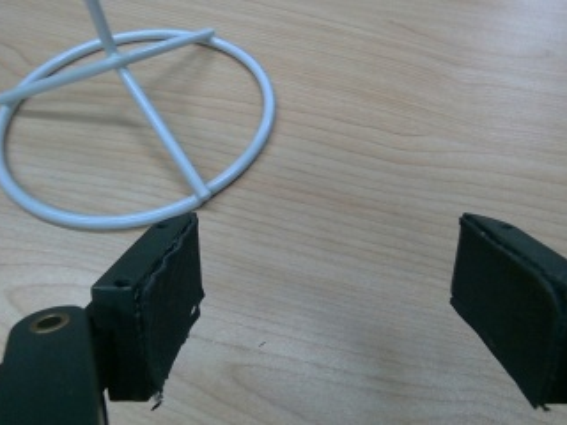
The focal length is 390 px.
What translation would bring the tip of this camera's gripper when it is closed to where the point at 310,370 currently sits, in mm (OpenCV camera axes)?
(-3, 46, 16)

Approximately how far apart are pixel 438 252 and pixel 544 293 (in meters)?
0.088

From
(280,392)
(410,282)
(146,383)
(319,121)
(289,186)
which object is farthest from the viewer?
(319,121)

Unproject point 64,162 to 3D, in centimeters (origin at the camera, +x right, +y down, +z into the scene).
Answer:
(-10.1, -2.3, 18.0)

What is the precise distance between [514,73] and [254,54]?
5.82 inches

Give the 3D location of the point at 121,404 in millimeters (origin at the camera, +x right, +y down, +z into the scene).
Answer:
(-47, 56, 113)

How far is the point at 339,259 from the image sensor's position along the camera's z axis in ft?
0.492

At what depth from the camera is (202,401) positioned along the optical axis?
123 mm

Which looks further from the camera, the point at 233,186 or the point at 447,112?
the point at 447,112

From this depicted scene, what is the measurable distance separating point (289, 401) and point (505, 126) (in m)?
0.164

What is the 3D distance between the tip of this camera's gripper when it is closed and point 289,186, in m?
0.061

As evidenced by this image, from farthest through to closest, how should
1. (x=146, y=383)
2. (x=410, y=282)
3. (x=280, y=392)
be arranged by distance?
(x=410, y=282)
(x=280, y=392)
(x=146, y=383)

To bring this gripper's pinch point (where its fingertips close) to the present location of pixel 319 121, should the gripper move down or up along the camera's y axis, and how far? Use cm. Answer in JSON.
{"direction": "up", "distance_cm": 5.2}

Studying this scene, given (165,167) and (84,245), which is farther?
(165,167)

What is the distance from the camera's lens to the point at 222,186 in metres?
0.167

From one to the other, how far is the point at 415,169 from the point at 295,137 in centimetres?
5.8

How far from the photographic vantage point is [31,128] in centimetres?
19.2

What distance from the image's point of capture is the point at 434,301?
0.140 m

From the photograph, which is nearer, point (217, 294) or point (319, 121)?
point (217, 294)

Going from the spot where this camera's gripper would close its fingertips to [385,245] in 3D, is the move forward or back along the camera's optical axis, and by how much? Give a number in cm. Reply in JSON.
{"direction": "forward", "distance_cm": 4.1}

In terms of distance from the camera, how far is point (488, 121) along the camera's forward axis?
0.191 metres

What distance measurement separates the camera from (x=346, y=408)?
4.78 inches

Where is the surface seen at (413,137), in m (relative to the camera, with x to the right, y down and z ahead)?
(0.063, -0.037, 0.185)

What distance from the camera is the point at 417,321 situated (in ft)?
0.447

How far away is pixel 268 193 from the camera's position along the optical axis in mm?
168

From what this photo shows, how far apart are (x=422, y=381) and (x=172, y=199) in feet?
0.392

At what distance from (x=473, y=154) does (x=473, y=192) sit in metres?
0.023
